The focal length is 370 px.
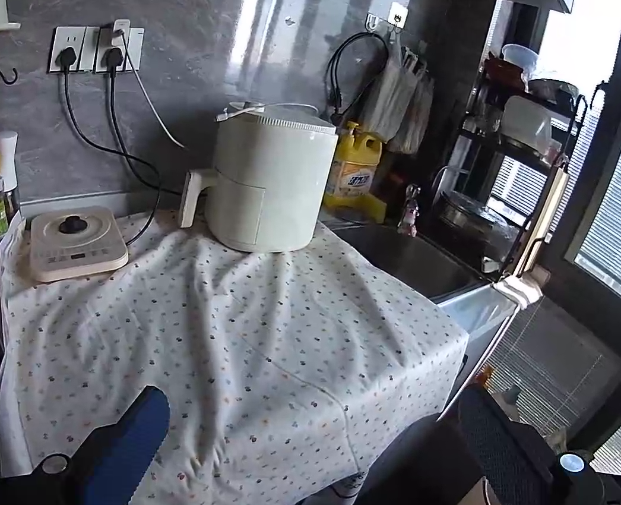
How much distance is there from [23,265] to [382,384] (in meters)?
0.598

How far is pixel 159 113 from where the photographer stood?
66.8cm

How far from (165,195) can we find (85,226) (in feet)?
0.690

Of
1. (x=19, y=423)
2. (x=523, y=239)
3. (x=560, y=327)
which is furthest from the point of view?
(x=560, y=327)

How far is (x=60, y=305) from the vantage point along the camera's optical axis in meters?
0.430

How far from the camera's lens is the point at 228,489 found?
33.5cm

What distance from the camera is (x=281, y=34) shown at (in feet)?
2.384

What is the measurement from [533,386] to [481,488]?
0.570 metres

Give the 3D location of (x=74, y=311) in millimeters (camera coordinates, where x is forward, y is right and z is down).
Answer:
(421, -324, 74)

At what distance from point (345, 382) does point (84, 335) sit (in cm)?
34.7

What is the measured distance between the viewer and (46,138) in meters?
0.538

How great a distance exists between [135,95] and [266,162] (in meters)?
0.316

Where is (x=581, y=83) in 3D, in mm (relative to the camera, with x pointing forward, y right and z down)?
(793, 813, -538)

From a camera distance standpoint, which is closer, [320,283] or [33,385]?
[33,385]

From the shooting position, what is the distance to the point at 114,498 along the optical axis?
0.067 m

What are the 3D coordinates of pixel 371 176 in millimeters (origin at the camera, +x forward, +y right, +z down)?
(1028, 175, -219)

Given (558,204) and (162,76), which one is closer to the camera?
(162,76)

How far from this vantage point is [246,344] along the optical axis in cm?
46.9

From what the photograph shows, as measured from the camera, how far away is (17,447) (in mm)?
228

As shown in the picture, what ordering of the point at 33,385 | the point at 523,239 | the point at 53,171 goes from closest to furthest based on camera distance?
the point at 33,385 < the point at 53,171 < the point at 523,239

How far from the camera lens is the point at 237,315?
0.516m

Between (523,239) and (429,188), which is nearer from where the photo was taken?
(523,239)

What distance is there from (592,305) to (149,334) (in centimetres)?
110.5
